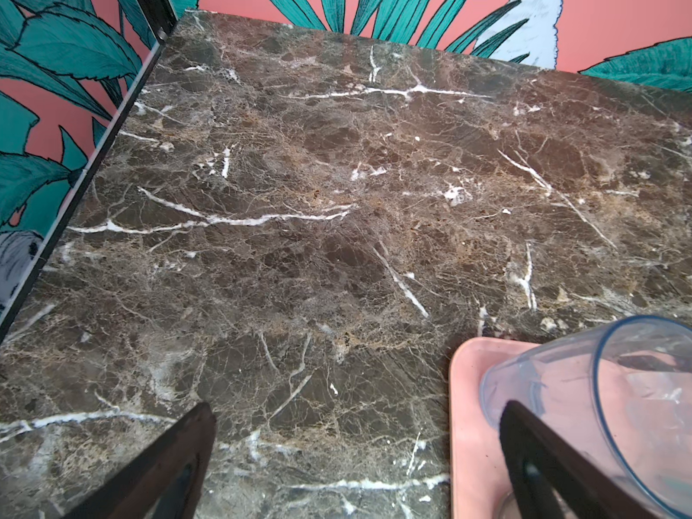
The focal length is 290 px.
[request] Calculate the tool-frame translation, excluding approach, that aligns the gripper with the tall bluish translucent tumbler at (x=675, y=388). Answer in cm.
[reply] right: 18.0, down: 4.9
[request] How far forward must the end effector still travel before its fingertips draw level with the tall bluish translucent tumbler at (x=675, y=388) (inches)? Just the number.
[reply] 1.9
